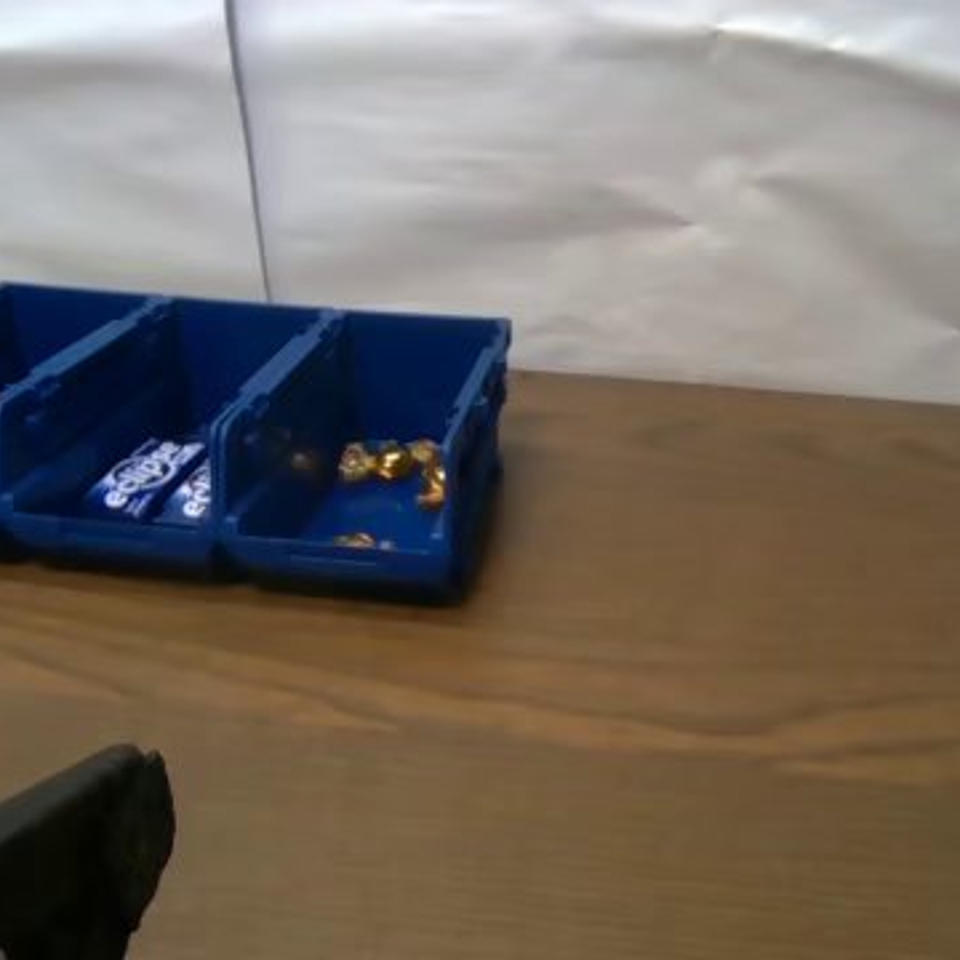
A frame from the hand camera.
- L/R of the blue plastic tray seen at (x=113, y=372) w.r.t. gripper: left
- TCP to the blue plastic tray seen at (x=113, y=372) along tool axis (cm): 33.1
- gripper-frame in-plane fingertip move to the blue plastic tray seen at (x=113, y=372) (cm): 24.1 left; 8.0 down
